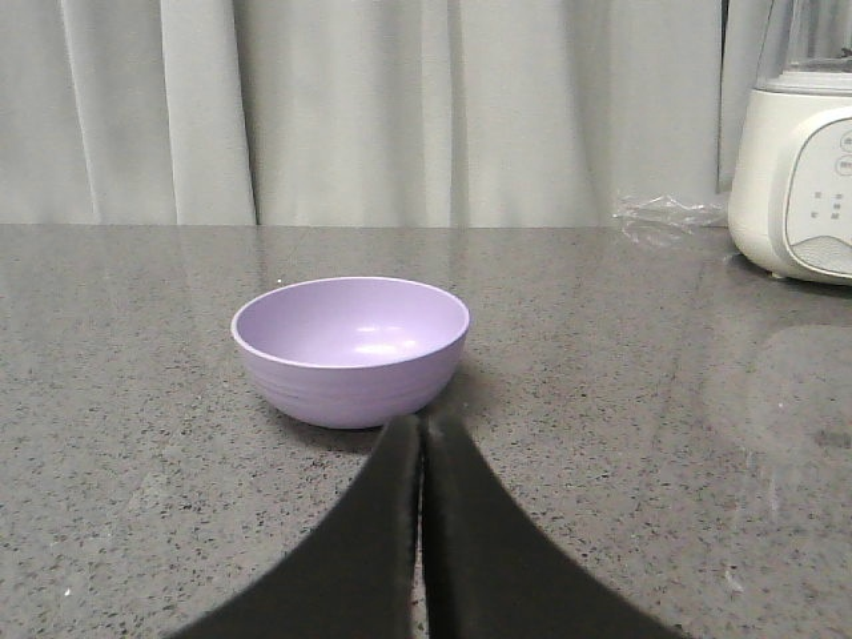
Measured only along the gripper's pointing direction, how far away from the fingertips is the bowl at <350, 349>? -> 28.5 centimeters
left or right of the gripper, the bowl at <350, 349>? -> left
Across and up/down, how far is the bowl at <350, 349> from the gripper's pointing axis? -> left by 4.4 centimeters, then down by 11.3 centimeters
